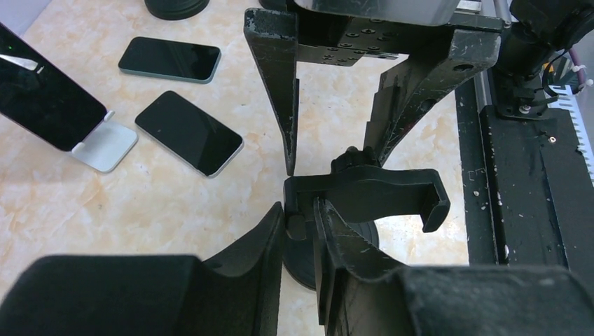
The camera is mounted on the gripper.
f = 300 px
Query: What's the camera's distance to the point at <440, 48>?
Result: About 12.8 centimeters.
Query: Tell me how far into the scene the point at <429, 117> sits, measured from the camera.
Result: 42.6 centimeters.
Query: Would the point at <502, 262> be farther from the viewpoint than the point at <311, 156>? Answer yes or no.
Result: No
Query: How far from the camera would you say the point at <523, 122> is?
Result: 41.6 centimeters or so.
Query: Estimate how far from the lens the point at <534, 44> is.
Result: Somewhere near 39.2 centimeters.
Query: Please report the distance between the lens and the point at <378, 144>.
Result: Looks like 19.1 centimeters.
